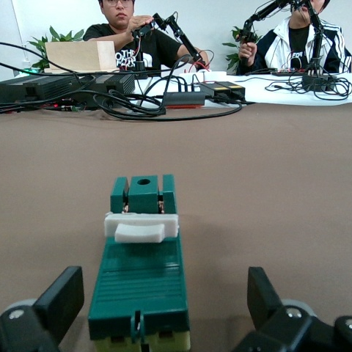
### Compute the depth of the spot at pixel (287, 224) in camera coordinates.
~8.7in

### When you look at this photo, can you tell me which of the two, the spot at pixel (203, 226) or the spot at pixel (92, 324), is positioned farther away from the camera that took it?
The spot at pixel (203, 226)

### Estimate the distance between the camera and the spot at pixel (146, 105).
~25.7in

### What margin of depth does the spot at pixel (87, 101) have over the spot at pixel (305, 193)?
~14.1in

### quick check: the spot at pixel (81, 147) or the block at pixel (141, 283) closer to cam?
The block at pixel (141, 283)

